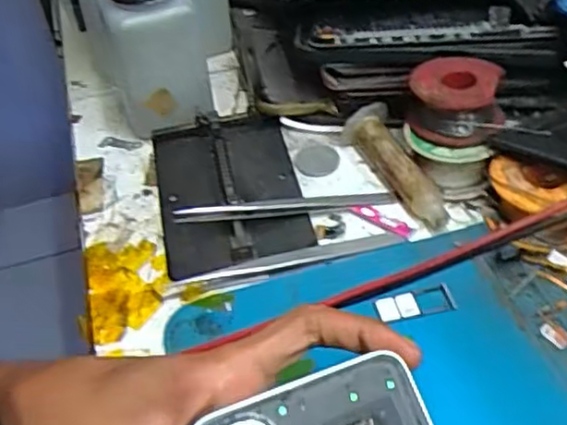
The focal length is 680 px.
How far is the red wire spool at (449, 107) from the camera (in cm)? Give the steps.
Endpoints: (406, 118), (504, 118)
Real size ≈ 5.5 cm
Size in pixels = 504 - 406 = 98 px
Depth = focal length * real size / size in pixels = 680 * 5.5 / 98 = 38.2 cm
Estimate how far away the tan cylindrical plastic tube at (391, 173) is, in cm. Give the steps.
Endpoints: (359, 109), (439, 231)
Real size ≈ 8.3 cm
Size in pixels = sqrt((439 - 359)^2 + (231 - 109)^2) = 146 px
Depth = focal length * real size / size in pixels = 680 * 8.3 / 146 = 38.7 cm
